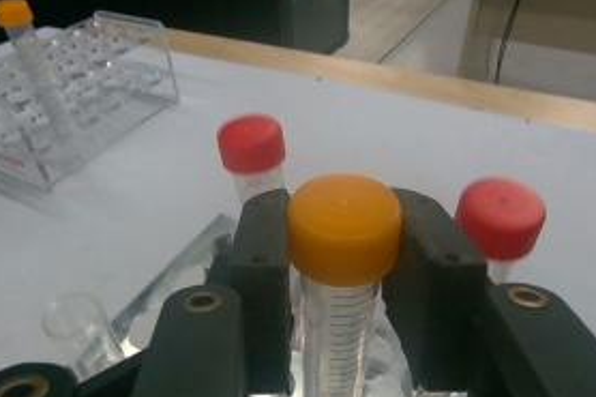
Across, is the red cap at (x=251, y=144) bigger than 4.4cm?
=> no
